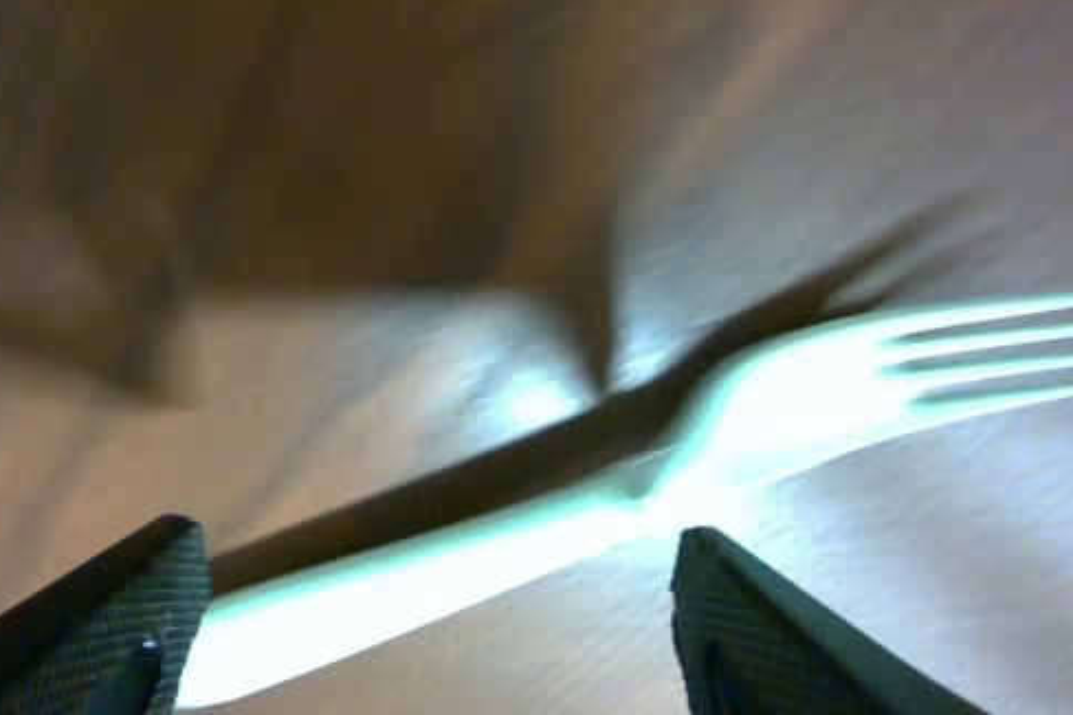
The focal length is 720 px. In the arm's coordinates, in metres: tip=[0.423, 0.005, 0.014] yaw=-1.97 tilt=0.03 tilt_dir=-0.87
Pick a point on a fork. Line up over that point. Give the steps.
Fork: pixel (841, 386)
Spot straight below the gripper: (433, 464)
Error right in the image ≈ 0.064 m
Error up in the image ≈ 0.016 m
Image right, in the arm's axes = (cos(yaw), sin(yaw)) = (cos(-1.97), sin(-1.97)) = (-0.389, -0.921)
Image up, in the arm's axes = (-sin(yaw), cos(yaw)) = (0.921, -0.389)
Move = error right × image right + error up × image up = 0.064 × (-0.389, -0.921) + 0.016 × (0.921, -0.389) = (-0.010, -0.065) m
New position = tip + move = (0.423, 0.005) + (-0.010, -0.065) = (0.413, -0.060) m
Distance to move = √((-0.010)² + (-0.065)²) = 0.066 m
Lined up before moving (within 0.02 m)? 0.066 ≥ 0.02, so no
